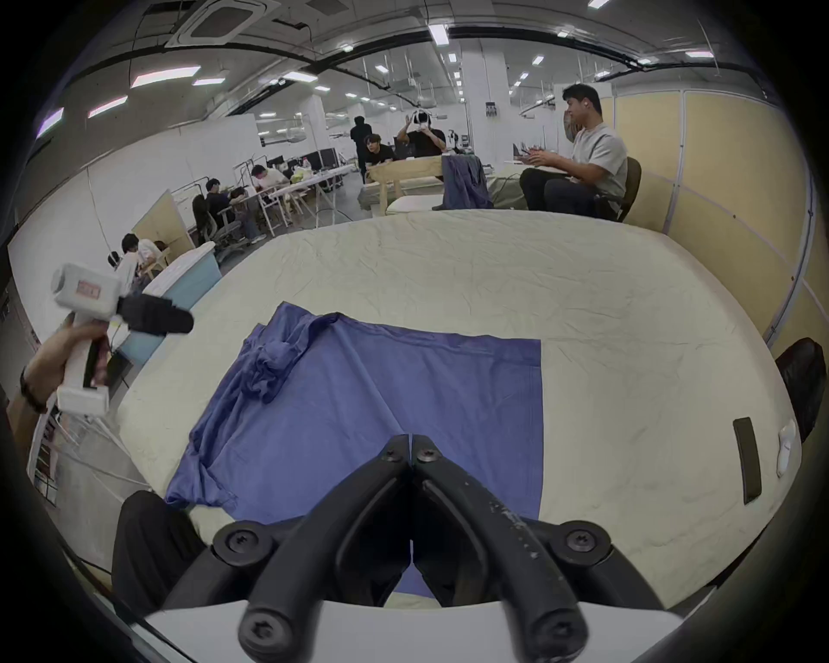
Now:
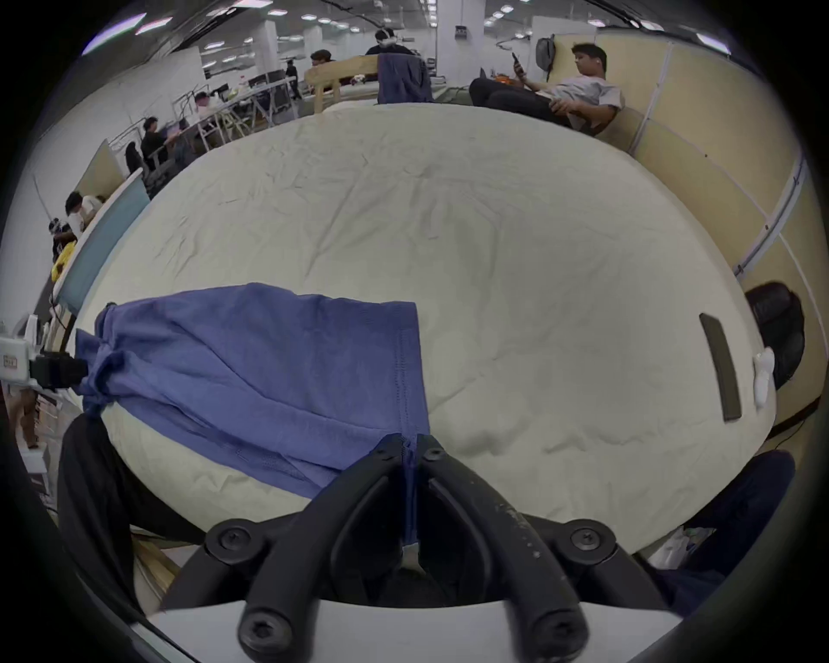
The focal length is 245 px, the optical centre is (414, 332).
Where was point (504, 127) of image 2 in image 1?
[570, 244]
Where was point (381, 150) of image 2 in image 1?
[480, 291]
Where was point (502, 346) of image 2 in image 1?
[600, 499]
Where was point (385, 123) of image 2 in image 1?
[468, 245]
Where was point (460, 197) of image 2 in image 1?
[564, 362]
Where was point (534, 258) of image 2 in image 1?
[620, 422]
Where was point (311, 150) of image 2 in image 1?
[407, 277]
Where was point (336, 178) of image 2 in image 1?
[451, 329]
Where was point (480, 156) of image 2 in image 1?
[566, 299]
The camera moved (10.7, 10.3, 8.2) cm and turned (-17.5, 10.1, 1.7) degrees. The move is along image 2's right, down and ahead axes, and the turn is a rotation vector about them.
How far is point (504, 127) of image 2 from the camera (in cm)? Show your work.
Match in image 1: (570, 244)
Lens distortion: too large to triangulate
Depth by eye ≈ 48.1 cm
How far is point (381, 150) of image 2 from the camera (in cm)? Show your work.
Match in image 1: (480, 291)
Lens distortion: too large to triangulate
Depth by eye ≈ 36.5 cm
